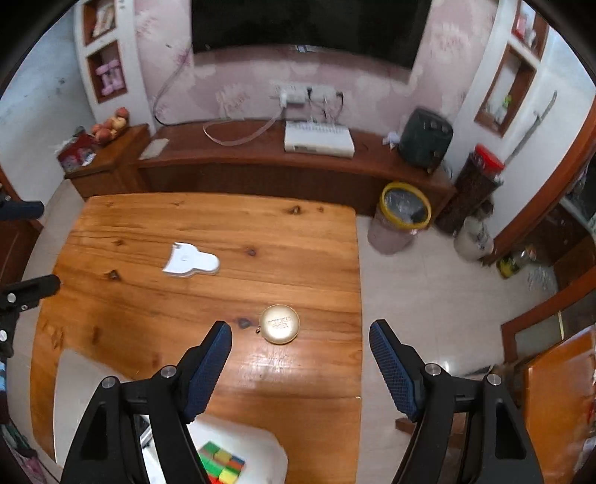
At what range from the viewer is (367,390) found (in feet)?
2.762

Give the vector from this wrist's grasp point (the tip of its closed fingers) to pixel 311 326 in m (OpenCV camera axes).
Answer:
(0.012, 0.050, 0.176)

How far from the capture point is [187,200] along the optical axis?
1.289 feet

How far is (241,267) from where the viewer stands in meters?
0.338

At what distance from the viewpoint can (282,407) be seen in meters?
0.249

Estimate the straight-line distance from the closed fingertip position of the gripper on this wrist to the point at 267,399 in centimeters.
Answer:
18.8

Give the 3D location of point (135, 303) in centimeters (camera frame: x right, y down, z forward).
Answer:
(-26.1, 6.4, 28.7)

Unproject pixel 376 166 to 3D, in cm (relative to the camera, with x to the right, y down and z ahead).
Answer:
(34.3, -44.5, 95.8)

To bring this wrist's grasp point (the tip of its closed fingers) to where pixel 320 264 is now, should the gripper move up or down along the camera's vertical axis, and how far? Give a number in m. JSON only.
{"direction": "up", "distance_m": 0.035}

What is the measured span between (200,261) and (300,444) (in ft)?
0.951

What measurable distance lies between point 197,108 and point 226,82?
250mm

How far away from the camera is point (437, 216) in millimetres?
1238

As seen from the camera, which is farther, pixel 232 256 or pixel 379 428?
pixel 379 428

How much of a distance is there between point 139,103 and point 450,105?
1.765 m

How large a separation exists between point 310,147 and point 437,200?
72.1cm

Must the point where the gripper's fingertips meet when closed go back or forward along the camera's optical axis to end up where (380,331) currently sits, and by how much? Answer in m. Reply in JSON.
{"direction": "back", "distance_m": 0.029}

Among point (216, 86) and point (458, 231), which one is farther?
point (458, 231)

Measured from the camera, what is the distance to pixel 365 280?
3.575 ft

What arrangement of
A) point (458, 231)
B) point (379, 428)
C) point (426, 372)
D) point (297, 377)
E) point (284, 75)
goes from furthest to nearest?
point (458, 231) → point (284, 75) → point (379, 428) → point (297, 377) → point (426, 372)

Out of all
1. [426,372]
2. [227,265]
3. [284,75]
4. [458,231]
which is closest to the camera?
[426,372]

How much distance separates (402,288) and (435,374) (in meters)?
1.113

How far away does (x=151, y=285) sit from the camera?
0.305m

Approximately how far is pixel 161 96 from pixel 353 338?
1.501 meters

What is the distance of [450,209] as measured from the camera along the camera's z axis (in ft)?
3.686

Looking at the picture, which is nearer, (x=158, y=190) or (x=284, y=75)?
(x=284, y=75)

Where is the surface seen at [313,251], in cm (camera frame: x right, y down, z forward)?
(1.9, -1.8, 36.4)

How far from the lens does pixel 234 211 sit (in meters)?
0.388
